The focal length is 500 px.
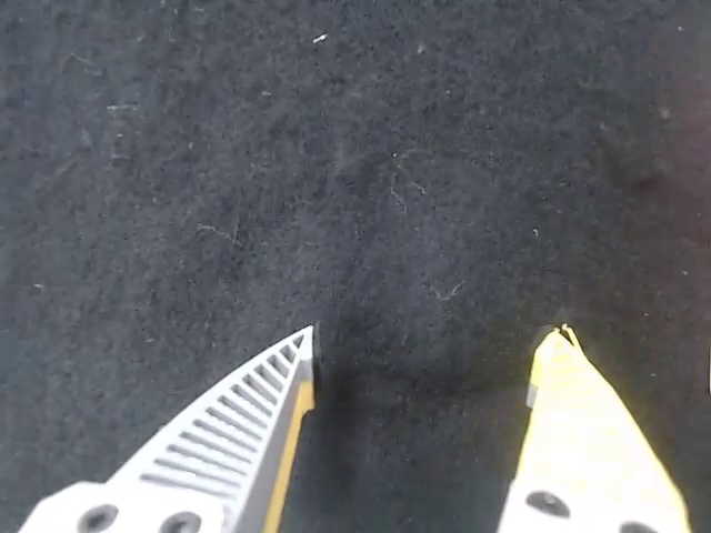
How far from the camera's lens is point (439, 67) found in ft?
0.475

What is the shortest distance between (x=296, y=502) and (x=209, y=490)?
5.9 cm

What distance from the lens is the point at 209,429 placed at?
0.092m

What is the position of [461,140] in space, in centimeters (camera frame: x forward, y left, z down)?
(14.2, -3.3, -3.4)

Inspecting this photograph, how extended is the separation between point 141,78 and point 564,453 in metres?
0.139

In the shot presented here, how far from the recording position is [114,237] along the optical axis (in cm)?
13.7

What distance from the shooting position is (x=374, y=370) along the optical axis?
0.133 meters

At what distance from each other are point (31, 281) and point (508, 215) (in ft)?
0.427

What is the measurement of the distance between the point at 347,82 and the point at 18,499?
141mm

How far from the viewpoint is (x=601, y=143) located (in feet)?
0.466

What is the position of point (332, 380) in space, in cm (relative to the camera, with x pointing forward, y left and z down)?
(13.3, 0.3, 3.2)

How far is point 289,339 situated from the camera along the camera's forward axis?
116 millimetres

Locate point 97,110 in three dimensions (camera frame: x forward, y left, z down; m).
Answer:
(0.142, 0.069, -0.042)

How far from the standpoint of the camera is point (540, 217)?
139 millimetres

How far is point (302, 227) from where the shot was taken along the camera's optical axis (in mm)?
138

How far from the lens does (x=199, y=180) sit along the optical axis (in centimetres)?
14.0

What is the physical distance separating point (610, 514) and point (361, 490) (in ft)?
0.240

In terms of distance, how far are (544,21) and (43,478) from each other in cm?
18.5
